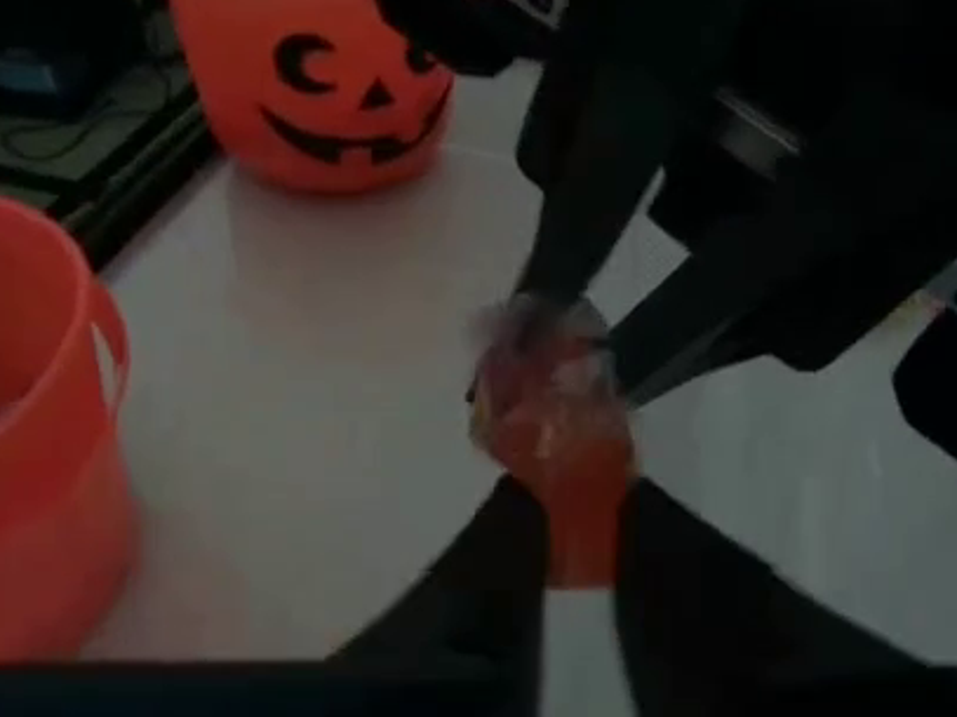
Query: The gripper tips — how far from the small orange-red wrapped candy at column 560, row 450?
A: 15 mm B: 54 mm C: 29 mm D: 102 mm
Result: A
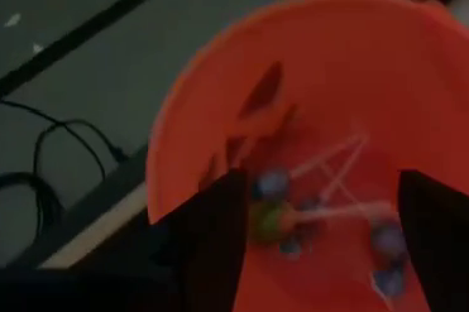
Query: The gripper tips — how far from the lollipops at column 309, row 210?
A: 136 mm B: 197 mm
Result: A
